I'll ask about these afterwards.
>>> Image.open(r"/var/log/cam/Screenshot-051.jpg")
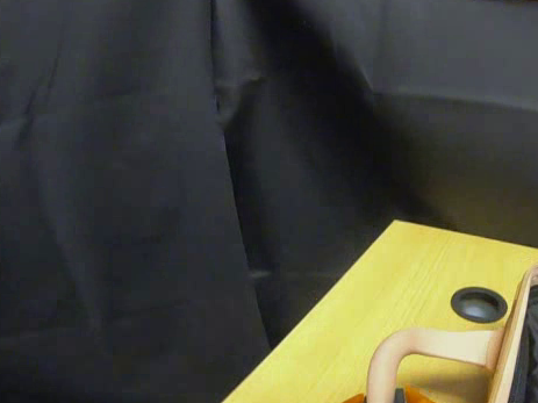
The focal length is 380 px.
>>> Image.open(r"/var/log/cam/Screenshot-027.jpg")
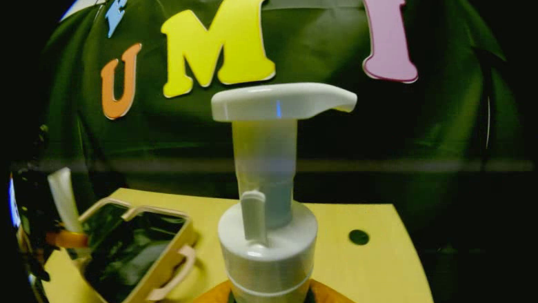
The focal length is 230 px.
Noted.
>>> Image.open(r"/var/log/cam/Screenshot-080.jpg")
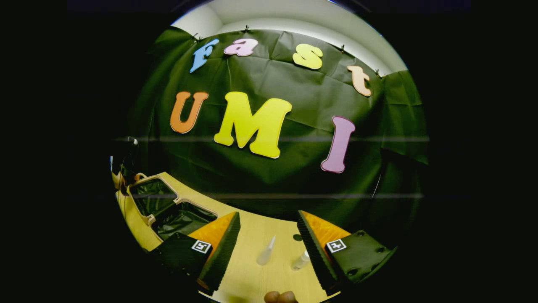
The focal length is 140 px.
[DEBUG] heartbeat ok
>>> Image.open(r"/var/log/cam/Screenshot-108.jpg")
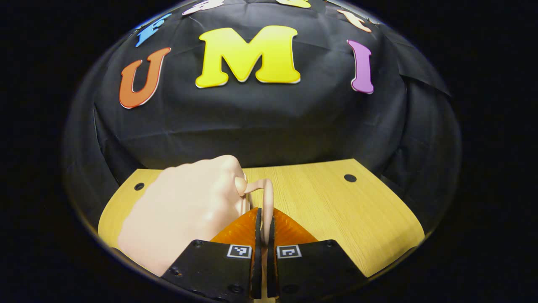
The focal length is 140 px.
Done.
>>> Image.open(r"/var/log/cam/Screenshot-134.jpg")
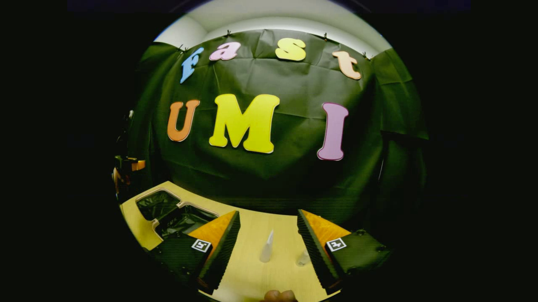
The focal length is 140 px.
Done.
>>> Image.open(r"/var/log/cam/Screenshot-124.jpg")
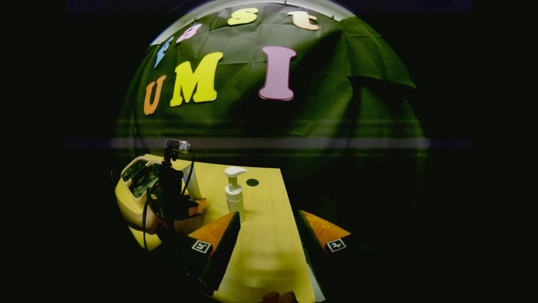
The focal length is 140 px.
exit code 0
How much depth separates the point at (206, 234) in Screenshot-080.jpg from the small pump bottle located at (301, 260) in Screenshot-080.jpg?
That's about 0.268m.
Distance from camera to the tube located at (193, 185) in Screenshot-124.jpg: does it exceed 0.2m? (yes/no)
Yes
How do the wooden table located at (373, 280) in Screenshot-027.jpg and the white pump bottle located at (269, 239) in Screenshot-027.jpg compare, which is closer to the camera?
The white pump bottle is closer to the camera.
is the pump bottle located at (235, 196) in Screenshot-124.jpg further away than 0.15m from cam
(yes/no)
Yes
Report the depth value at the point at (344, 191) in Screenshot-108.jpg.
That's 0.365m.
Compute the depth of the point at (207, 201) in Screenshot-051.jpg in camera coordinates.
I'd say 0.472m.
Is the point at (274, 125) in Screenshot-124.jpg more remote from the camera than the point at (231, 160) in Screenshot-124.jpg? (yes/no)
No
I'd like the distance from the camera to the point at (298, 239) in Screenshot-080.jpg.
The camera is 0.609m from the point at (298, 239) in Screenshot-080.jpg.
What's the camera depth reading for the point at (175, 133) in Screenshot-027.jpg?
0.755m or so.
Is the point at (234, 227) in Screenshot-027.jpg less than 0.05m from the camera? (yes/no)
No
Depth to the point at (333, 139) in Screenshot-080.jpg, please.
Maybe 0.645m.
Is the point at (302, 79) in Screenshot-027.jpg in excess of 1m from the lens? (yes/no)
No
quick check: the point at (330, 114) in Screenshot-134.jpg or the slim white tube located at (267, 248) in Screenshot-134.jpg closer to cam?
The slim white tube located at (267, 248) in Screenshot-134.jpg is in front.
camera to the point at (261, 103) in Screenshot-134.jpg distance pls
Estimated at 0.663m.
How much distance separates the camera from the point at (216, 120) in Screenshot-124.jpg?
The point at (216, 120) in Screenshot-124.jpg sits about 0.668m away.
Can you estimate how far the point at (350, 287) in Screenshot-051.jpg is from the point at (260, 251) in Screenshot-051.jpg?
0.282m or so.
